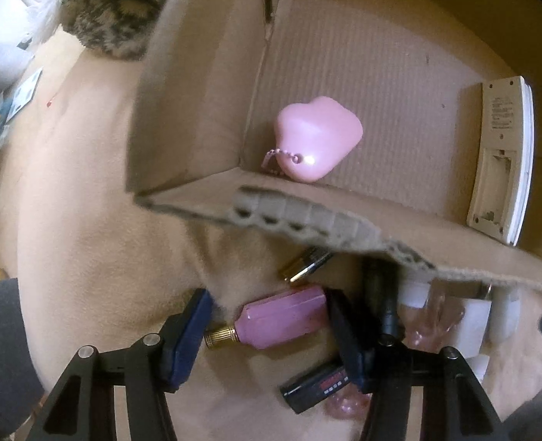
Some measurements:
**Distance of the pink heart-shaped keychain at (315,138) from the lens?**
Depth: 9.4 centimeters.

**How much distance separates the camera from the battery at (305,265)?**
Somewhere near 10.6 centimeters.

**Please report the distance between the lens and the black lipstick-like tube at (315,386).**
I'd say 9.8 centimeters.

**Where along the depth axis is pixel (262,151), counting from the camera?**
Pixel (262,151) sits about 11.0 centimeters away.

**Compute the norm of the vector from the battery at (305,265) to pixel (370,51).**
They're about 12.3 centimeters apart.

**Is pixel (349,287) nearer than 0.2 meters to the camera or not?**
yep

